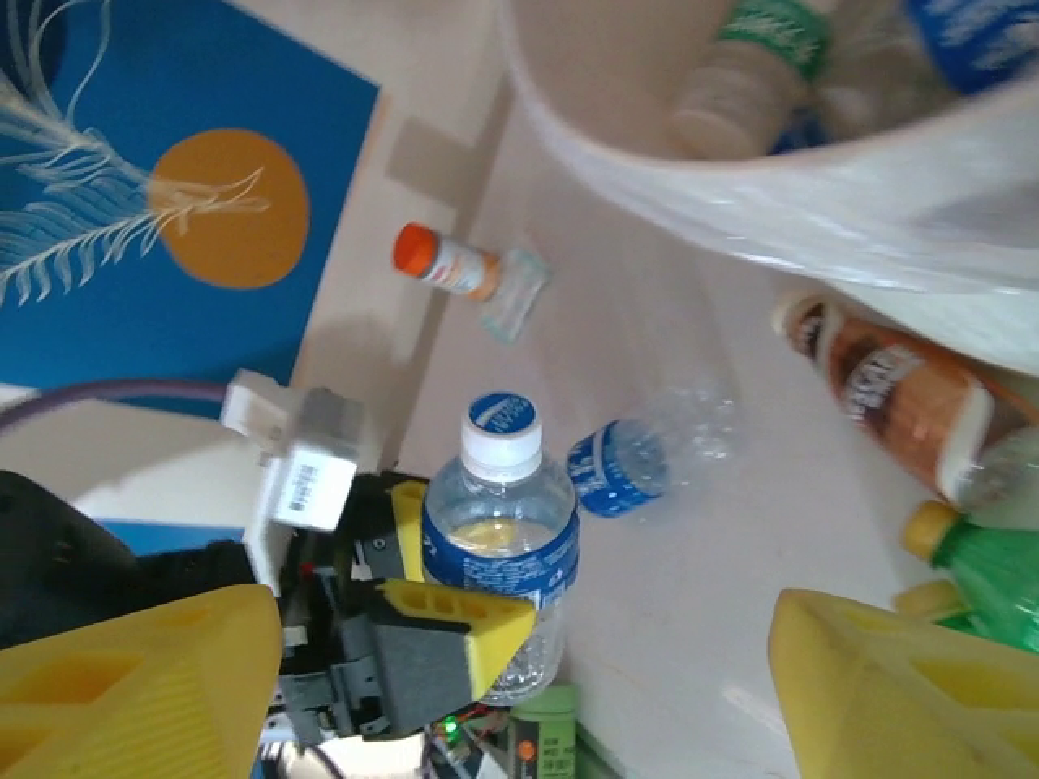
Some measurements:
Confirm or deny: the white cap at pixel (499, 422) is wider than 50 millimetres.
no

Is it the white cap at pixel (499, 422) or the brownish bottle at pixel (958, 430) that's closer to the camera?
The closer one is the white cap.

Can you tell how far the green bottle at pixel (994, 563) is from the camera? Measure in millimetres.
Around 283 millimetres.

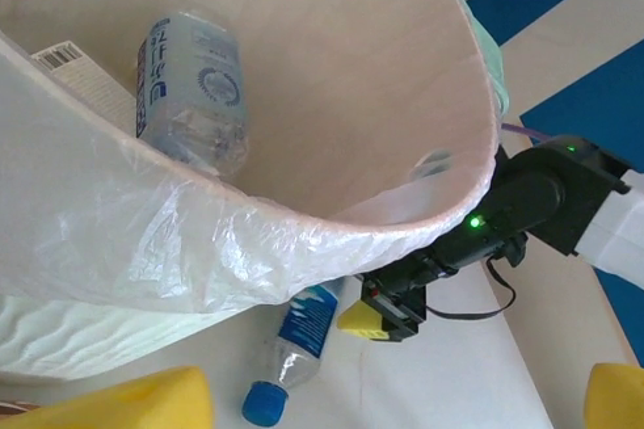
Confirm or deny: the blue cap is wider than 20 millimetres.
yes

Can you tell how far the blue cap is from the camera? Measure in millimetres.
Around 390 millimetres.

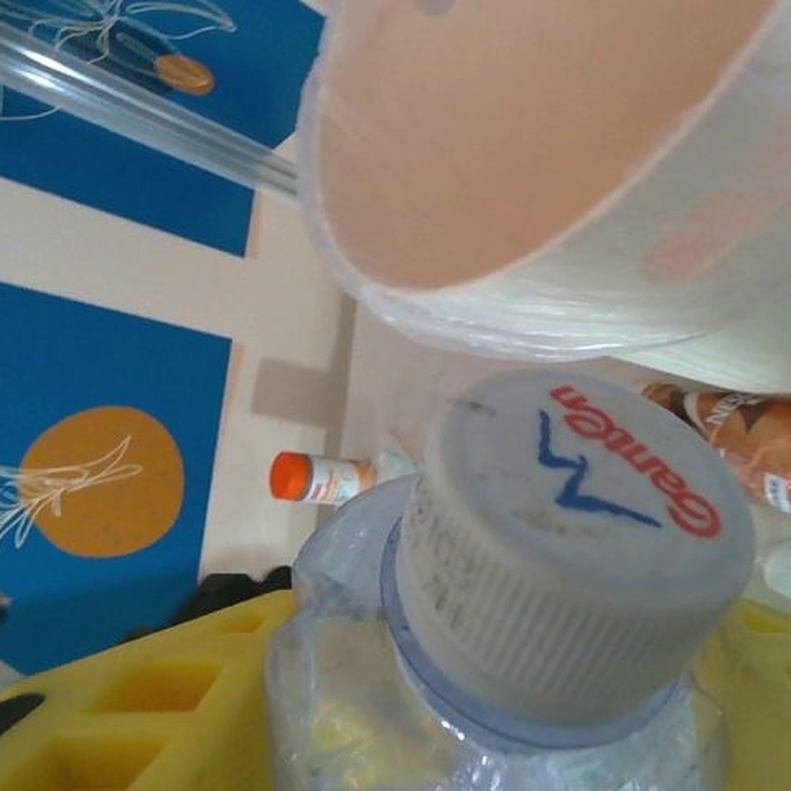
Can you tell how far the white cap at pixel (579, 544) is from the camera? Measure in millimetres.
Around 60 millimetres.

